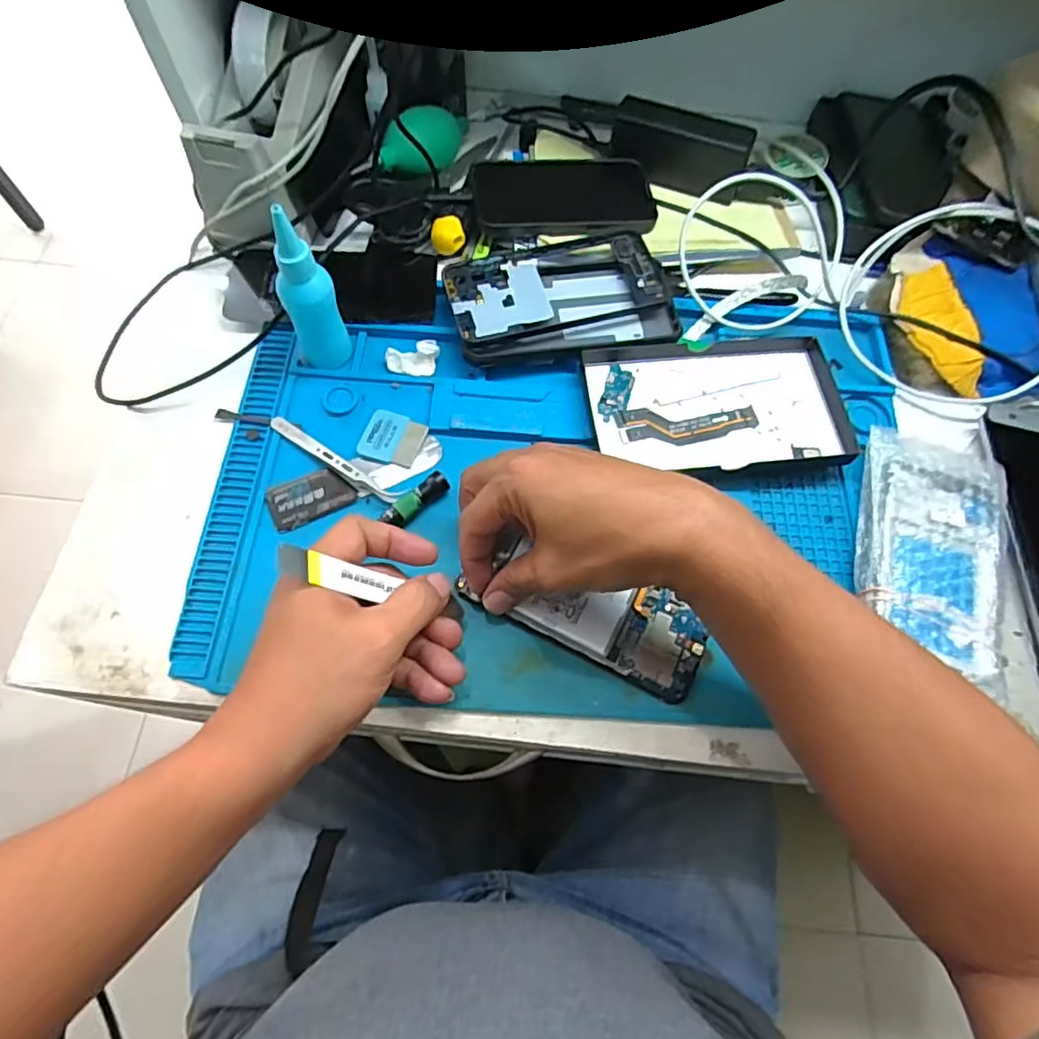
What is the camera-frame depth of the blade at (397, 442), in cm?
41.4
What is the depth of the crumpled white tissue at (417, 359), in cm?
43.4
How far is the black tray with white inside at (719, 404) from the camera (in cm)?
42.1
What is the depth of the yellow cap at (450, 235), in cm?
47.3
